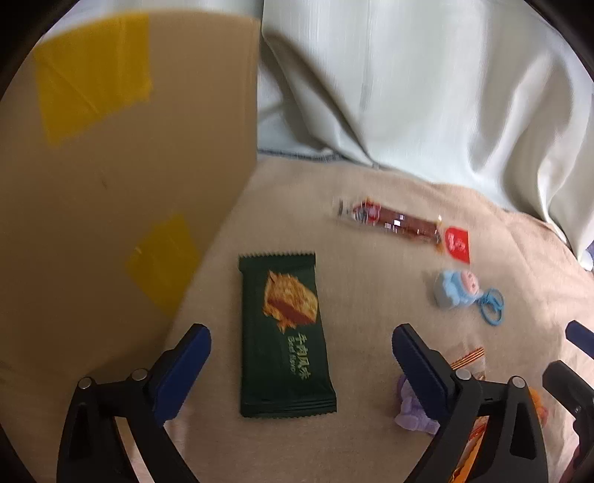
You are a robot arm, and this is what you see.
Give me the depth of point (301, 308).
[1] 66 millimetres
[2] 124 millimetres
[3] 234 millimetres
[2]
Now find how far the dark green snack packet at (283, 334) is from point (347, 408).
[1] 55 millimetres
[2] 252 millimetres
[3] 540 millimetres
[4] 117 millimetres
[1]
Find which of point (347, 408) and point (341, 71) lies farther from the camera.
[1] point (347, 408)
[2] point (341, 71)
[2]
